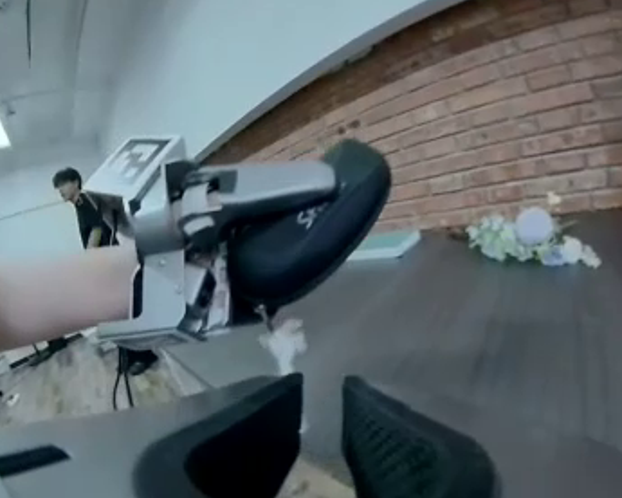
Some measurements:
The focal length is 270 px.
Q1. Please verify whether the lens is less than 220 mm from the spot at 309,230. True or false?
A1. true

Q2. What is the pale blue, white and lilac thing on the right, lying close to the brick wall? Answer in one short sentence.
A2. It is a small bunch of flowers.

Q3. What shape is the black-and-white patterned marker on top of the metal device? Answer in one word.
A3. Square

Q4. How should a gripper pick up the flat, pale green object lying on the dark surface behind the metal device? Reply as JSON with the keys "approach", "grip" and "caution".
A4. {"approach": "wait until the metal device is out of the way, then come in from above", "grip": "close gently on two opposite edges", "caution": "it lies low, so avoid scraping the surface under it"}

